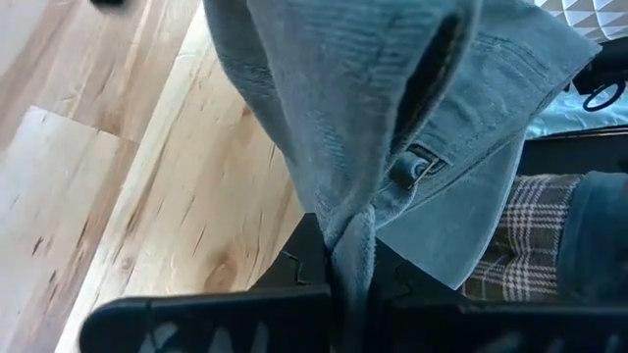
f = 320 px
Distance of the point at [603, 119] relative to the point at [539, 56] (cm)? 60.7 cm
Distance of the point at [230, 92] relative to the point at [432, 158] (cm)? 12.0 cm
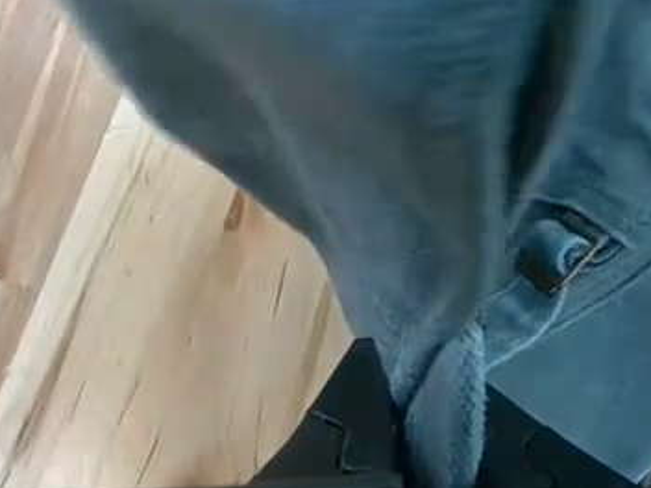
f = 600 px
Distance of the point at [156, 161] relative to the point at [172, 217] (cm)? 1.8 cm
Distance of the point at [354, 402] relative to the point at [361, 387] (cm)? 0.5 cm
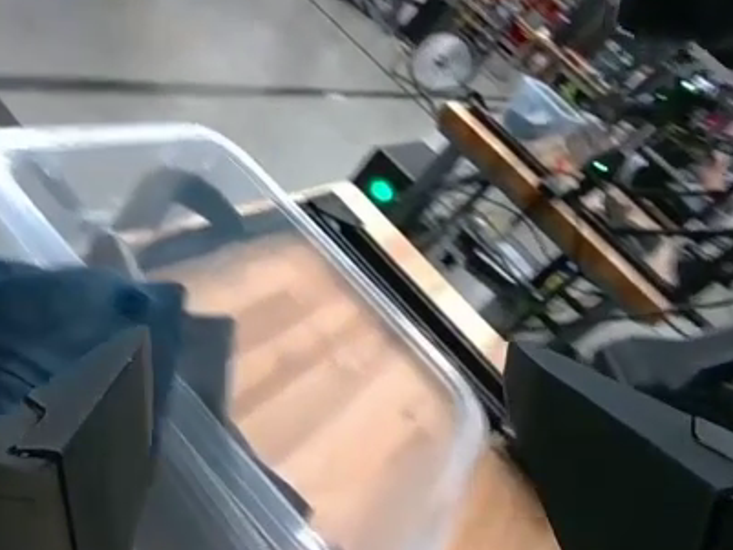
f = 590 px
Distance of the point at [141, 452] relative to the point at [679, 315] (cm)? 168.6 cm
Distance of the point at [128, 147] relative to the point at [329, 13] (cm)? 496.8 cm
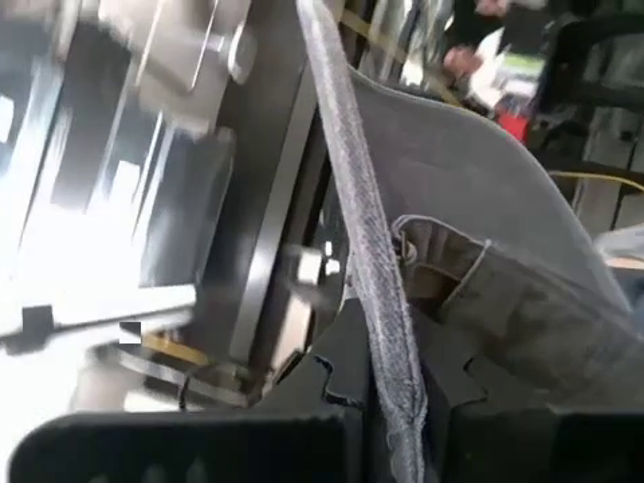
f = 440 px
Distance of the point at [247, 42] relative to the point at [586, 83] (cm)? 198.7 cm
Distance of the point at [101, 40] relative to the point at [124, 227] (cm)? 104.4 cm
